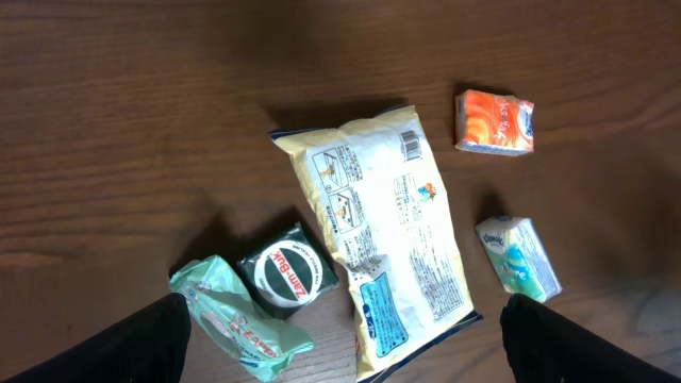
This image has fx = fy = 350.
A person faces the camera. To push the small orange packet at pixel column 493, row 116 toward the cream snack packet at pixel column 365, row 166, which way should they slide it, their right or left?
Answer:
right
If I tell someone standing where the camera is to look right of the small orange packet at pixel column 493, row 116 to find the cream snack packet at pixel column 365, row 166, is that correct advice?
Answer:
no
